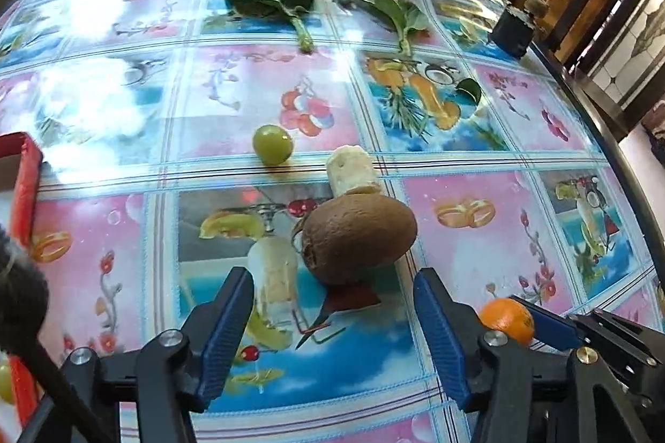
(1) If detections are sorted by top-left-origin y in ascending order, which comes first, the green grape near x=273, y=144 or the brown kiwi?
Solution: The green grape.
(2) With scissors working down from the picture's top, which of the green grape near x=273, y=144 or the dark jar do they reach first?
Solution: The dark jar.
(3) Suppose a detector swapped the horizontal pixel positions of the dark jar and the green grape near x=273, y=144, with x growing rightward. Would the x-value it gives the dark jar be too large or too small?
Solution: Too small.
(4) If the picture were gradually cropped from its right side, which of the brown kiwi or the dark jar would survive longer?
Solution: The brown kiwi.
